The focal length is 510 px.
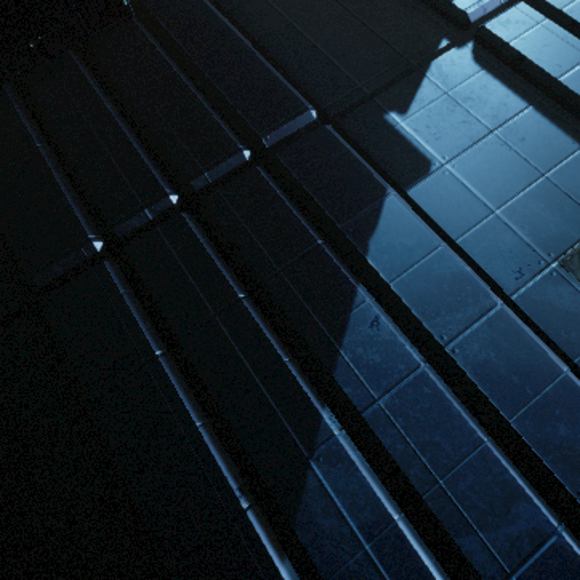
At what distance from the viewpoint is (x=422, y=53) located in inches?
243

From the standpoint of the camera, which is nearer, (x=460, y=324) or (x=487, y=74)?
(x=460, y=324)

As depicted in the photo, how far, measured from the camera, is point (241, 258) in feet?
17.0

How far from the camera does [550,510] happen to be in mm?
4299

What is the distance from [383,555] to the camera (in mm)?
4224

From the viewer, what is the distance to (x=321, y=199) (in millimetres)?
5303

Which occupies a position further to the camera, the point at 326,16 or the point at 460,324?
the point at 326,16

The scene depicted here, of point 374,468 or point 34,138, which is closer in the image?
point 374,468

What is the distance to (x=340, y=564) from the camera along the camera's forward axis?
423 cm

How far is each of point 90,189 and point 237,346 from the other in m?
2.47

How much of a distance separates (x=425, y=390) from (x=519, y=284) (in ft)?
4.89

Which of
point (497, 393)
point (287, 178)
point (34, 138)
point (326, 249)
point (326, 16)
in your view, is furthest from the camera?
point (326, 16)

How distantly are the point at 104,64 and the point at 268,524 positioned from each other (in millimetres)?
5500

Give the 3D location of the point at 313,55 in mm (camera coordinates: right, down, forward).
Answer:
(296, -3069, 6285)

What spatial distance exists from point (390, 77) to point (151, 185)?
3.20 m

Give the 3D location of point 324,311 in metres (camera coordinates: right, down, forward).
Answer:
(0.32, 0.17, 4.89)

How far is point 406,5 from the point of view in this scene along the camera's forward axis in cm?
648

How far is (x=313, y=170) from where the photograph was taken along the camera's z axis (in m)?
5.43

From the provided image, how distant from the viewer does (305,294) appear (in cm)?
497

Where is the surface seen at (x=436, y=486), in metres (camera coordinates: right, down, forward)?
(1.16, 1.51, 4.35)

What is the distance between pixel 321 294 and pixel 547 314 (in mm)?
2146

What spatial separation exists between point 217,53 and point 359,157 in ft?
7.80

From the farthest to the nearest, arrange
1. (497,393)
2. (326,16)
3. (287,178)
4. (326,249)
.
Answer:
1. (326,16)
2. (287,178)
3. (326,249)
4. (497,393)
